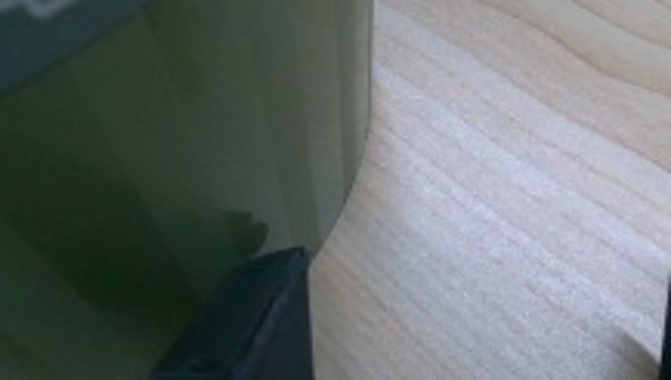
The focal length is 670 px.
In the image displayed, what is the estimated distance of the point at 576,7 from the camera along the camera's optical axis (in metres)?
0.151

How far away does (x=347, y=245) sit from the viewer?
12.1 centimetres

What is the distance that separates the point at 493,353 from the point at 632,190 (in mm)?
43

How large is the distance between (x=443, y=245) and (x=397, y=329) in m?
0.018

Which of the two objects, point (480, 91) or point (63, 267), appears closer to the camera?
point (63, 267)

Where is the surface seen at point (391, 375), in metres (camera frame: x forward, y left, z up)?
(0.106, -0.009, -0.030)

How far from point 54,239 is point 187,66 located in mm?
22

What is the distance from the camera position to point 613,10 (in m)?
0.149

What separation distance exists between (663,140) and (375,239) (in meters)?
0.060

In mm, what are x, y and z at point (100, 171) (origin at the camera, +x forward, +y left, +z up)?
(70, 23, 2)

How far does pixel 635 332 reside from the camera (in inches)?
4.09

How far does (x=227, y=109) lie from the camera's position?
8.0cm

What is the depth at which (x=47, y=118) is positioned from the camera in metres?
0.063

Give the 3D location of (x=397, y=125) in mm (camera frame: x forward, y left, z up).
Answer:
(136, -13, 13)

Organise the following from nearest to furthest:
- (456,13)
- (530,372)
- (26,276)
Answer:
1. (26,276)
2. (530,372)
3. (456,13)

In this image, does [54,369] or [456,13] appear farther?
[456,13]

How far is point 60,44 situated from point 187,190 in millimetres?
26

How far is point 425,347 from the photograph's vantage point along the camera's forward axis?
108 mm

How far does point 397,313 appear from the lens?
0.367ft

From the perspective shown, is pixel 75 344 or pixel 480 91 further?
pixel 480 91

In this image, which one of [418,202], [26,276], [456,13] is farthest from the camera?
[456,13]

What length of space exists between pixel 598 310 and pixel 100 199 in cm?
7.8

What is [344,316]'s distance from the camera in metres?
0.113
